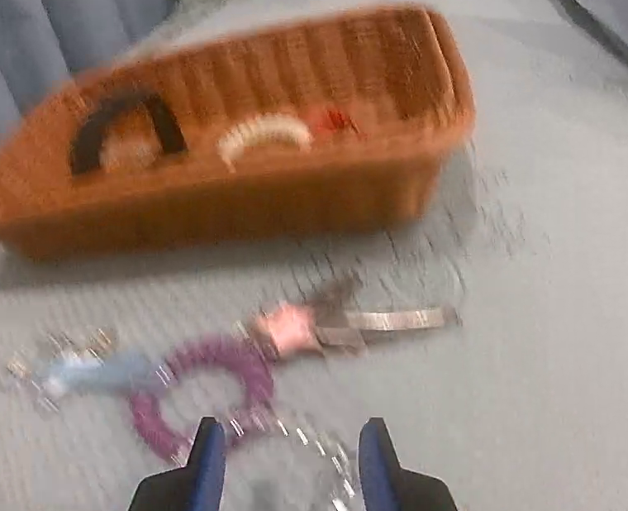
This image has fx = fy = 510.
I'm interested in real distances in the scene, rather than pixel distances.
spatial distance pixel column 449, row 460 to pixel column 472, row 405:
0.023 metres
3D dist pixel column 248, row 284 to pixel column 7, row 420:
0.131 metres
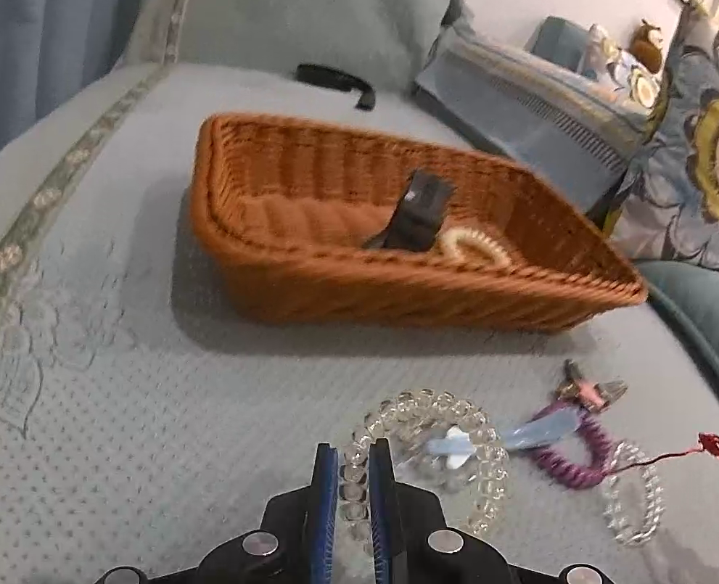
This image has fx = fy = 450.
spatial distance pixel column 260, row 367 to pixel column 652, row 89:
1.579 metres
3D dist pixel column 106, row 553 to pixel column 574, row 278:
0.260 metres
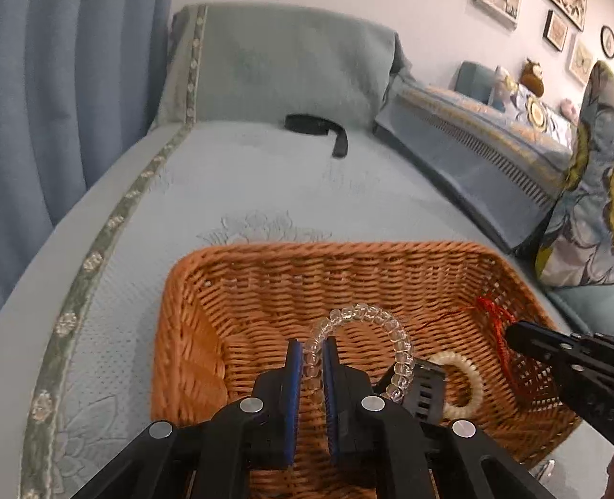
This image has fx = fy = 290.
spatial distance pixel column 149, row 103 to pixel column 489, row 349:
1.114 metres
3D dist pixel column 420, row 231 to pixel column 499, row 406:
0.274 metres
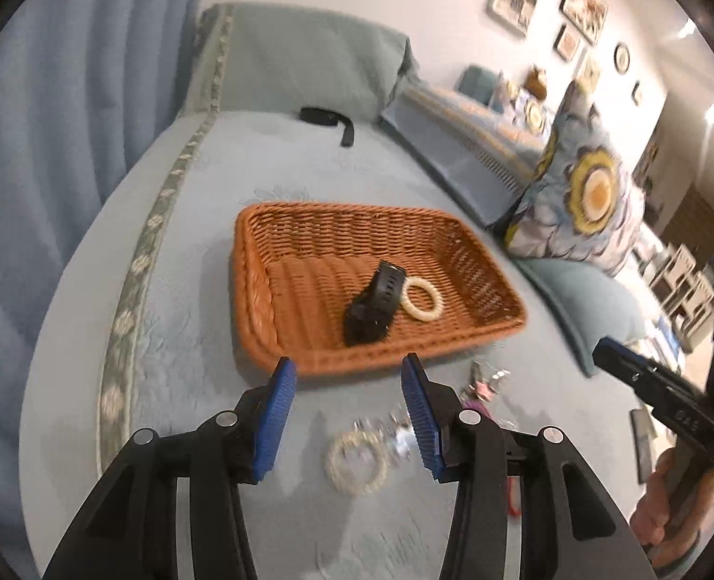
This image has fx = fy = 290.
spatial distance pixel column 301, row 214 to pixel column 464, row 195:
0.471 metres
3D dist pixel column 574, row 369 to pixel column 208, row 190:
0.663 metres
